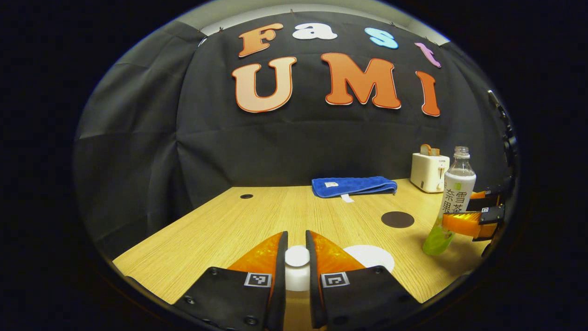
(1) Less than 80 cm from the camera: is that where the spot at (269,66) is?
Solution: Yep
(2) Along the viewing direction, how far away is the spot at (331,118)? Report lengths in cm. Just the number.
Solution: 59.3
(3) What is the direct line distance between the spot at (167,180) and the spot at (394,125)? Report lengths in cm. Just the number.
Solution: 106.0
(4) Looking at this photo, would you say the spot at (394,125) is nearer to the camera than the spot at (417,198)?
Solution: Nope
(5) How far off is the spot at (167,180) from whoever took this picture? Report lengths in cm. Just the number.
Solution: 49.8
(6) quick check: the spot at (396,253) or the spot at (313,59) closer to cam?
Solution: spot at (396,253)
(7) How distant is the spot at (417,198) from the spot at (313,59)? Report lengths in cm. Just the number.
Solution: 78.2
